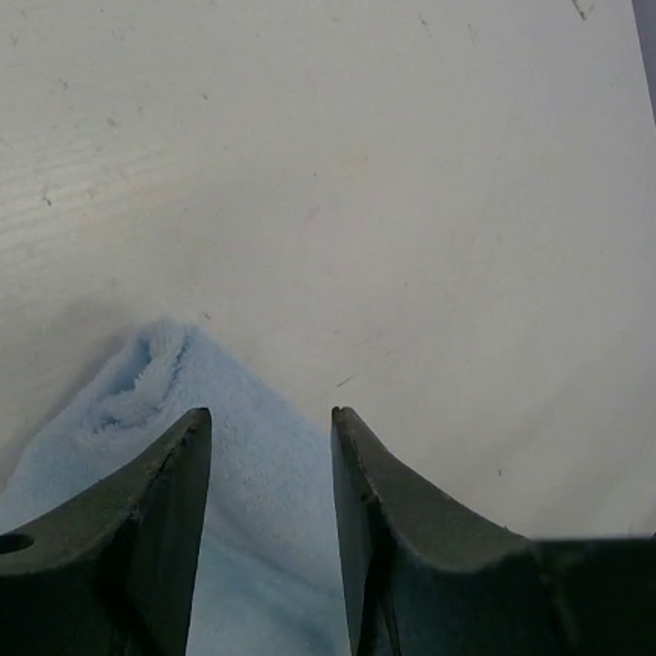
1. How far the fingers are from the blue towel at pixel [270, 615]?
163 mm
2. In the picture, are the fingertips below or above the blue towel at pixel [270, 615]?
above
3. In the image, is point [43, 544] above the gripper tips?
no
